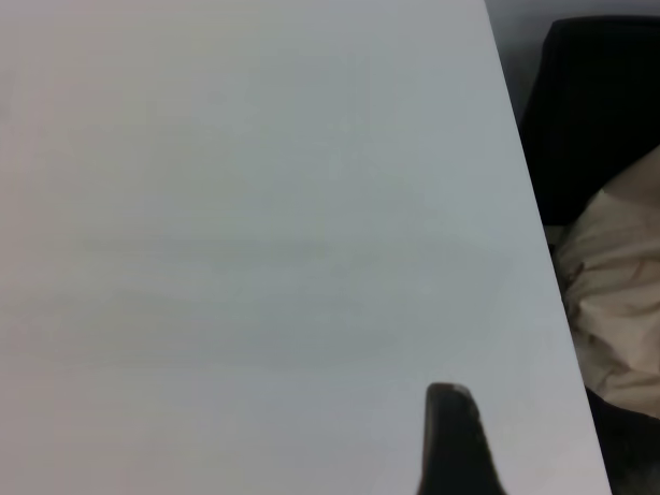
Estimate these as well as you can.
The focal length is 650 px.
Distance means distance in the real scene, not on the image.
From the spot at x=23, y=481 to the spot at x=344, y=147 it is 368mm.
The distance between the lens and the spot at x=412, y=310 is 520mm.
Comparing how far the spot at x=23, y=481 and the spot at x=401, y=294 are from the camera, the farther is the spot at x=401, y=294.
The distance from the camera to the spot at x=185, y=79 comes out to 622mm.
